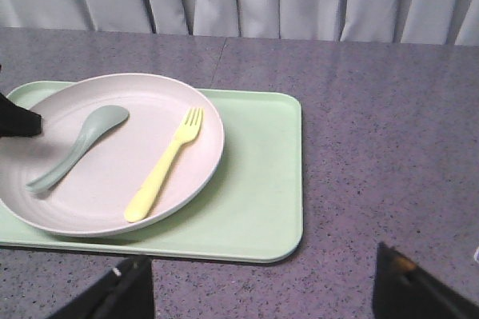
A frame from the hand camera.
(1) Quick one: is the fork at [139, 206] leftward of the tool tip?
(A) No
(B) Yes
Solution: (B)
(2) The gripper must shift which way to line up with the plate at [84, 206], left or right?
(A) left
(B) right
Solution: (A)
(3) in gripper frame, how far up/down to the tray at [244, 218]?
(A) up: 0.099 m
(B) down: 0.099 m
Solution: (B)
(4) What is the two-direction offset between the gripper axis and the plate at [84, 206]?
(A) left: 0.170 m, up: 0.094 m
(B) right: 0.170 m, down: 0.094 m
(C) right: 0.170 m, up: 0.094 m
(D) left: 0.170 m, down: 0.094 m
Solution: (D)
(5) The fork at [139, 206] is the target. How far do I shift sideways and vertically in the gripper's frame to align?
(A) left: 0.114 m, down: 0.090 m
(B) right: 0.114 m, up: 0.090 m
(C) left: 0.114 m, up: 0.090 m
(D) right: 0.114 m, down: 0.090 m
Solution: (A)
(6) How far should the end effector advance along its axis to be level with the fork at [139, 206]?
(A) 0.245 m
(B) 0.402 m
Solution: (A)
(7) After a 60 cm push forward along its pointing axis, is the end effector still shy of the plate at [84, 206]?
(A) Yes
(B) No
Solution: (B)
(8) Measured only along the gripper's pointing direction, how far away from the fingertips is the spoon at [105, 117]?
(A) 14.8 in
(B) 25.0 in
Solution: (A)
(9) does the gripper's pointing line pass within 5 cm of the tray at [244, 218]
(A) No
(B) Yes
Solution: (A)
